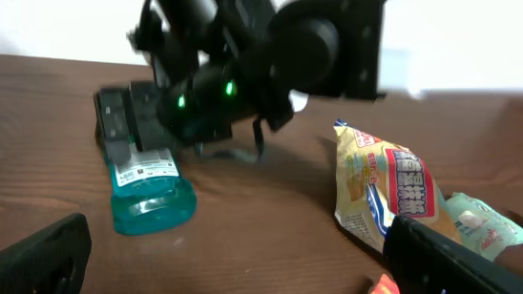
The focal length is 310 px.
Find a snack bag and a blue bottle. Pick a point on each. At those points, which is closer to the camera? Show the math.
Snack bag: pixel (389, 180), depth ≈ 32.9 cm
Blue bottle: pixel (154, 197), depth ≈ 27.2 cm
Comparison: 27.2 < 32.9
Closer: blue bottle
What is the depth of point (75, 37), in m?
0.543
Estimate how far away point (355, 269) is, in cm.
29.4
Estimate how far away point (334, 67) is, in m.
0.172
